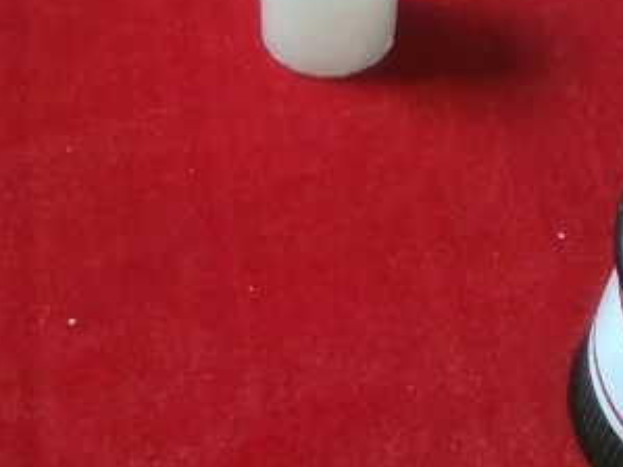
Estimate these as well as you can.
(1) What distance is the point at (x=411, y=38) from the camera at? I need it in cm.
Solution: The point at (x=411, y=38) sits about 46.2 centimeters away.
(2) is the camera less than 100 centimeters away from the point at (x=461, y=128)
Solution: yes
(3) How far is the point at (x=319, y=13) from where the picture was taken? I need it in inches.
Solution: It's 16.7 inches away.
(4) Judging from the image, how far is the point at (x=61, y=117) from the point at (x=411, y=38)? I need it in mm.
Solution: Best guess: 130 millimeters.
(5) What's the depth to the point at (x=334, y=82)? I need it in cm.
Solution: Approximately 45.2 centimeters.
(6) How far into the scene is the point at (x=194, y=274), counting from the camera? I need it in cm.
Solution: I'd say 41.3 centimeters.
